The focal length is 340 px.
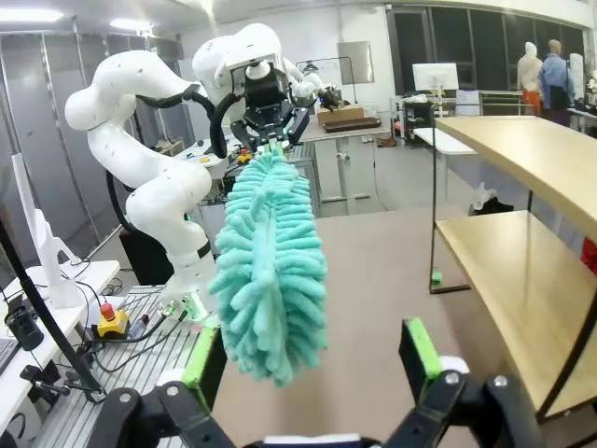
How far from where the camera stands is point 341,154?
2.136 metres

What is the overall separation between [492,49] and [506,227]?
710.3 cm

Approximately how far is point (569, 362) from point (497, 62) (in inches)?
292.15

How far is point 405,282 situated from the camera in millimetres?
677

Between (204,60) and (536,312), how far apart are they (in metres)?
0.663

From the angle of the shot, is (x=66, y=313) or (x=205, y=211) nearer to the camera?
(x=66, y=313)

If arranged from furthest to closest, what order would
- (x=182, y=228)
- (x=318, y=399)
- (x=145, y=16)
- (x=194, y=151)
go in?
(x=145, y=16), (x=194, y=151), (x=182, y=228), (x=318, y=399)

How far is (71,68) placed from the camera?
2766 mm

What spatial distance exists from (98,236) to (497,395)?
13.383 feet

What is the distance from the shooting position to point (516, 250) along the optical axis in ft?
1.426

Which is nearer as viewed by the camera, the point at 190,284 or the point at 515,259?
the point at 515,259

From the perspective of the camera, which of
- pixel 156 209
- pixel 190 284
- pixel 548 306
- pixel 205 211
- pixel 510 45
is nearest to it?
pixel 548 306

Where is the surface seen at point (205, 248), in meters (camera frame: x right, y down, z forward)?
(-0.239, 0.042, 0.838)

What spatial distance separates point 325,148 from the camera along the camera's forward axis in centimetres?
385.5

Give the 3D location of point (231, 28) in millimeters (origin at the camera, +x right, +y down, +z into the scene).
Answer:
(-1119, -3411, 4816)

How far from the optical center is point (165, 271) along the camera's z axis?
7.524 ft

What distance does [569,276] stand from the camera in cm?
35.3

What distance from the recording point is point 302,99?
6.884 feet

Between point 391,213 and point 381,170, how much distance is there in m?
3.256

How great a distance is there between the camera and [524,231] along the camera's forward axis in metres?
0.475

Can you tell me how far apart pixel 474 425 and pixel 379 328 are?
50.8cm

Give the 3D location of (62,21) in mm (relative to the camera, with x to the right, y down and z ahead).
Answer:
(-2542, -2279, 2421)
